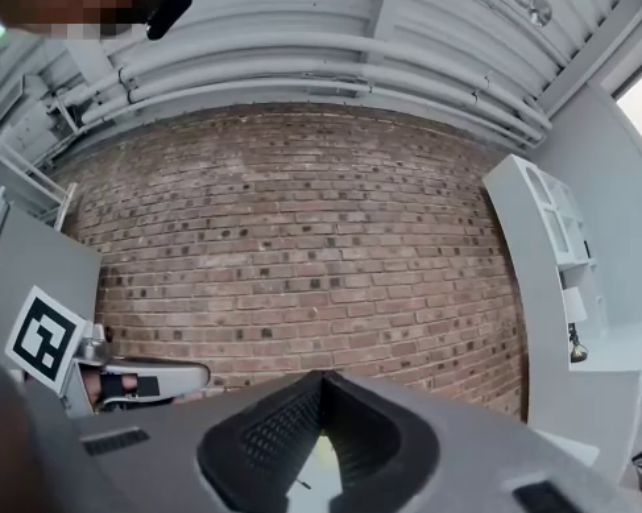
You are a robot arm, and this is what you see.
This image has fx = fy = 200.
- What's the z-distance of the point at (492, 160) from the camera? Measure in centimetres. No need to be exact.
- 125 cm, roughly.
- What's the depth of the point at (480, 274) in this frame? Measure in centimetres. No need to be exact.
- About 87 cm.
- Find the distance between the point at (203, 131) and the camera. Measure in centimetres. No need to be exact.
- That's 103 cm.
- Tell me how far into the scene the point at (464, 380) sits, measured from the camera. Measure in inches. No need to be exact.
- It's 27 in away.
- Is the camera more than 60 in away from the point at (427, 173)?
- nope
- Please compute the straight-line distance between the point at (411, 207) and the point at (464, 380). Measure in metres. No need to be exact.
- About 0.88 m.
